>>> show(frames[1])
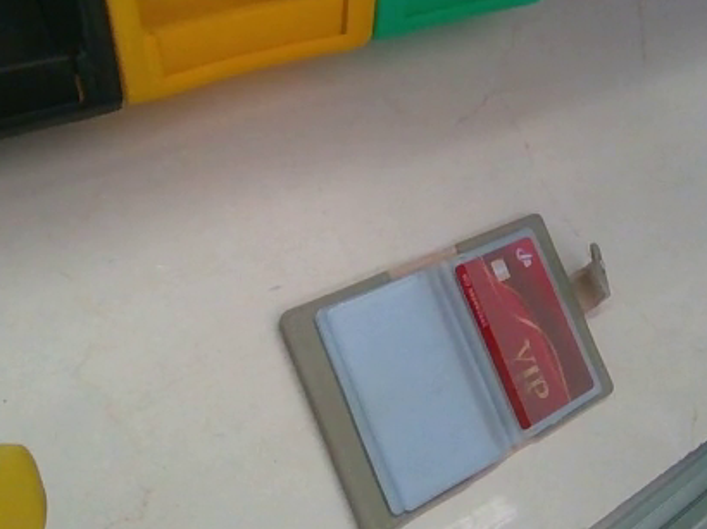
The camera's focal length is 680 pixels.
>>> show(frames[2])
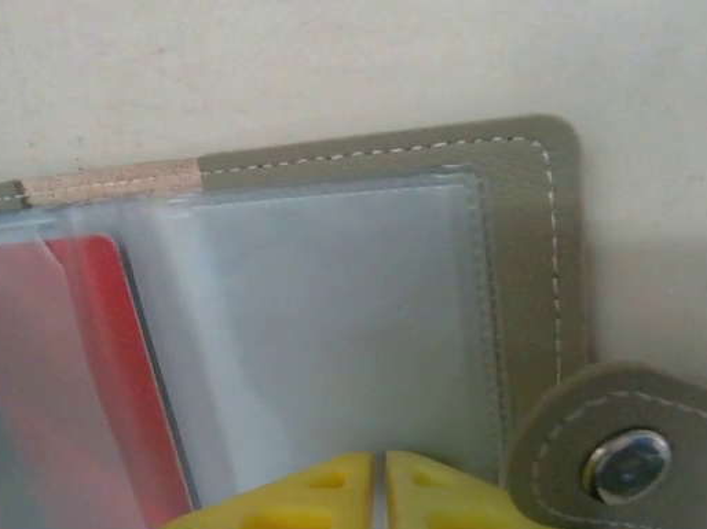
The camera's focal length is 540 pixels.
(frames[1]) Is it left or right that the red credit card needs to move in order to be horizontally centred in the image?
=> left
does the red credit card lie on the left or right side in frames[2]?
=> left
